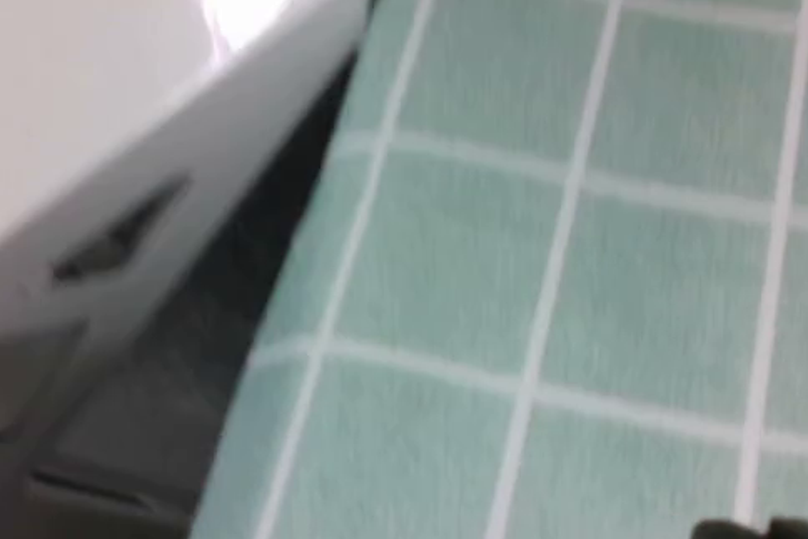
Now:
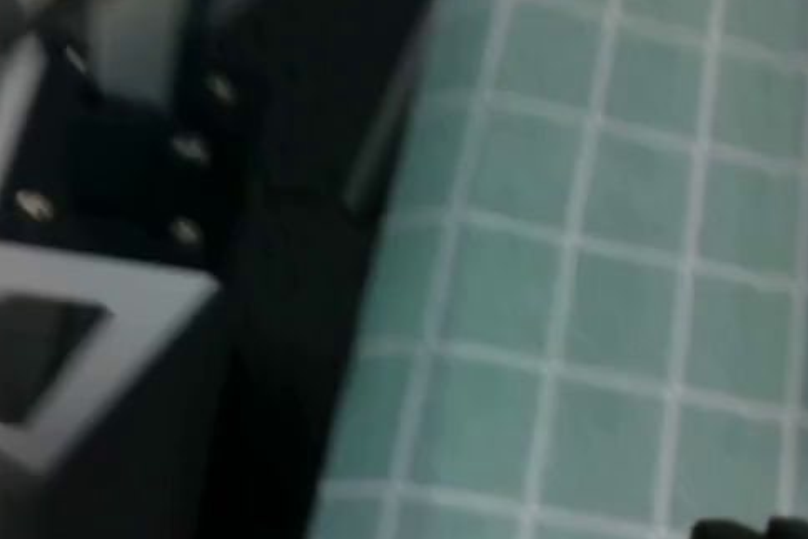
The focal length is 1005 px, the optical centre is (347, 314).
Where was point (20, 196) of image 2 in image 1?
out of view
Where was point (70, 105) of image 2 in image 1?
out of view
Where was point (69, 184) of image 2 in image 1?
out of view
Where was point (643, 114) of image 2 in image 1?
out of view
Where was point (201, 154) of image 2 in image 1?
out of view
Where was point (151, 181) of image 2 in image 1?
out of view
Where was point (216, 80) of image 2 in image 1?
out of view
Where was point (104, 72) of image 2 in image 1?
out of view
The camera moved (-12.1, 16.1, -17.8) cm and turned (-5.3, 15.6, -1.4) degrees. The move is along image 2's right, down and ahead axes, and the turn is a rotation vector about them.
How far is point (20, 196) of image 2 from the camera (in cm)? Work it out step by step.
Match in image 1: out of view, so can't triangulate
Depth ~ 27.0 cm
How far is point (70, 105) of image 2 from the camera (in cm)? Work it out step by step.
Match in image 1: out of view, so can't triangulate
Depth ~ 27.9 cm
